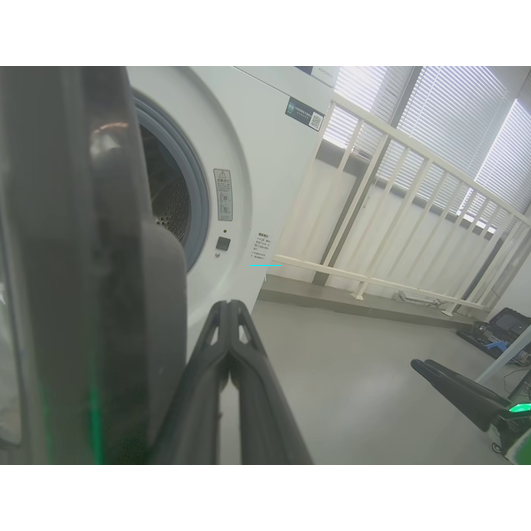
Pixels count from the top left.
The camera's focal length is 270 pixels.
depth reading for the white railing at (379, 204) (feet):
5.8
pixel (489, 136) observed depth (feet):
6.5
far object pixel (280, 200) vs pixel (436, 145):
pixel (436, 145)
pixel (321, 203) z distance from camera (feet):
5.4
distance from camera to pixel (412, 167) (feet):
5.8
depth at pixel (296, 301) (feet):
5.3
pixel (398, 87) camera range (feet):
5.2
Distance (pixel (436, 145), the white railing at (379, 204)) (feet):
1.8
